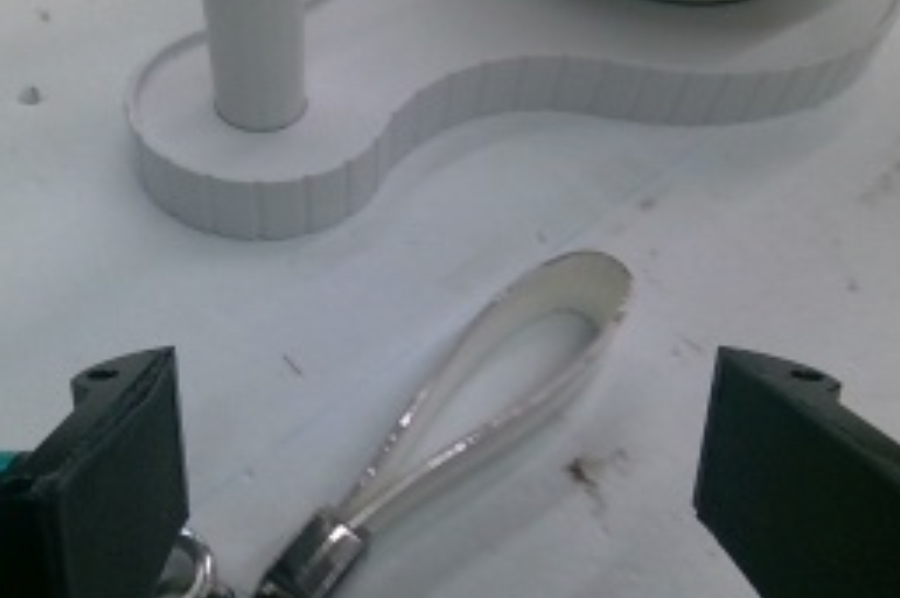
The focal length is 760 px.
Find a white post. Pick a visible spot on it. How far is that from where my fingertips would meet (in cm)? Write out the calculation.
Where the fingertips would meet: at (439, 438), depth ≈ 11.4 cm
White post: at (246, 106), depth ≈ 15.9 cm
Ahead = object depth - fingertip depth = 15.9 - 11.4 = 4.5 cm
Right of the fingertips ≈ -3.7 cm
Down from the fingertips ≈ -6.7 cm
Straight-line distance = √(ahead² + right² + down²) = √(4.5² + (-3.7)² + (-6.7)²) = 8.9 cm
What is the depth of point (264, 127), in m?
0.162
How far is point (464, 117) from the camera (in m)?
0.187
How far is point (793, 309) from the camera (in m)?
0.164
